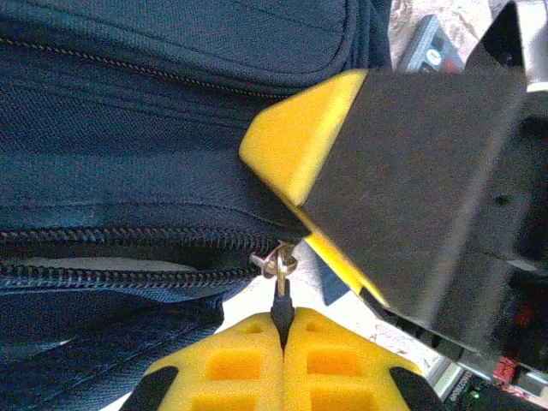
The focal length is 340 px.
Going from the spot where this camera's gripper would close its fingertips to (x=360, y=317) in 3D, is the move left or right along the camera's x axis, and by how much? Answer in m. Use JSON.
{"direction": "right", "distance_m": 0.071}

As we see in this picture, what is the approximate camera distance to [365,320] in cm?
27.9

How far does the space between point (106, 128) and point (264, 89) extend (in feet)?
0.16

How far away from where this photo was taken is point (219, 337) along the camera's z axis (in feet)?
0.25

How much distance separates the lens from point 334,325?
8.0 cm

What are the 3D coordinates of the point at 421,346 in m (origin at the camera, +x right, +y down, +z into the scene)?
(0.146, 0.137, 0.325)

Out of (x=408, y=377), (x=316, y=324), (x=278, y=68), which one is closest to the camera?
(x=408, y=377)

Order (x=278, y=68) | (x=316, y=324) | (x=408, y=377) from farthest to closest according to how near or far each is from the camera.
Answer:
(x=278, y=68) > (x=316, y=324) > (x=408, y=377)

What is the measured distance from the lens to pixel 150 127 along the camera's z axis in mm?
99

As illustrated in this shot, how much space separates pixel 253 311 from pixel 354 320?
98 mm

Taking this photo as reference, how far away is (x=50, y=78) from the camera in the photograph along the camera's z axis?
0.276 ft

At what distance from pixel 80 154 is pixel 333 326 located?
7.9 centimetres

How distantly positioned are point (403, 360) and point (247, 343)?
32 mm

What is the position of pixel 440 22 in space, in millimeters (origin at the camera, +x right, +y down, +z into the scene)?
(162, -176, 320)

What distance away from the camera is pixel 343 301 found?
266 mm

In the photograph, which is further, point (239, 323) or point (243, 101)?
point (243, 101)

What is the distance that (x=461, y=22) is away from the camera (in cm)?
34.2

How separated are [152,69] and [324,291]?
0.20m

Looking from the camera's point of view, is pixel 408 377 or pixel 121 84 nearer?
pixel 408 377

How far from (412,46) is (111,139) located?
0.938 ft

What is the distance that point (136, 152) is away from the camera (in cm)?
9.7

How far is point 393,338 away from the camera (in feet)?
0.98

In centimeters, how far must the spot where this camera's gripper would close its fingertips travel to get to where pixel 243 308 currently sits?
12.7

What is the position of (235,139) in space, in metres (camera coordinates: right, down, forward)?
(-0.012, -0.023, 0.115)

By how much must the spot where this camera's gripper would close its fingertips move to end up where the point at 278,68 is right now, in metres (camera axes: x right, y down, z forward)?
(0.000, -0.079, 0.016)

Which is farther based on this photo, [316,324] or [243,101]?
[243,101]

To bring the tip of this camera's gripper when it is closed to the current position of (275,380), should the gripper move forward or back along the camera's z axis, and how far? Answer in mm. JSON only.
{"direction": "back", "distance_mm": 33}
